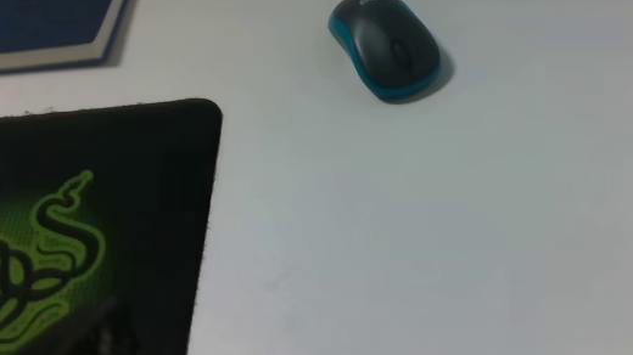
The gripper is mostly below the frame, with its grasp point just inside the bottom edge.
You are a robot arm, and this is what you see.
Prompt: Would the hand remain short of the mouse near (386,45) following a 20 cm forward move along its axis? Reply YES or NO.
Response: YES

